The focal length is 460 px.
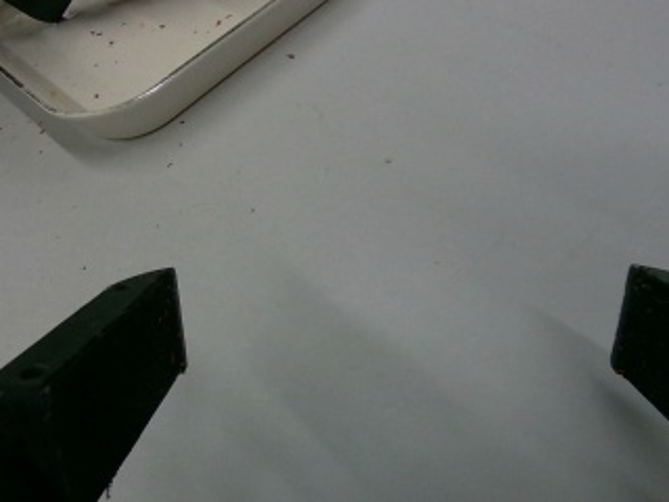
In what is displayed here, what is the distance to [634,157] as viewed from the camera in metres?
0.131

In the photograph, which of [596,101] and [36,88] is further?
[36,88]

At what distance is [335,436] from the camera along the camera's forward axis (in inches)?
4.19

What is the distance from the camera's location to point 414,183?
141mm

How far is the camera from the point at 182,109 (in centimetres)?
17.5

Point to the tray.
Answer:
(109, 99)

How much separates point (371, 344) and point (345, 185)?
54 mm

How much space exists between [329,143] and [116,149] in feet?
0.269

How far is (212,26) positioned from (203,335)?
0.467ft

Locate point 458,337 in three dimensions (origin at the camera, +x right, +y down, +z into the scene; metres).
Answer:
(0.031, 0.022, 0.113)

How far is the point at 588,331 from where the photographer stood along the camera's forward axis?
10.8cm

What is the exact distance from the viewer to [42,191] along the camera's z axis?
0.553 feet

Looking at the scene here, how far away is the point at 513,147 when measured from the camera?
141 millimetres

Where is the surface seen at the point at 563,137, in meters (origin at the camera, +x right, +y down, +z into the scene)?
(0.072, -0.036, 0.140)

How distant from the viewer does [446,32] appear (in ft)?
0.576

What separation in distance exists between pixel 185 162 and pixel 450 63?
0.103m

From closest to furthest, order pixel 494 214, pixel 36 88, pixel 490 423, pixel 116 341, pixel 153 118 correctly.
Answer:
pixel 116 341, pixel 490 423, pixel 494 214, pixel 153 118, pixel 36 88
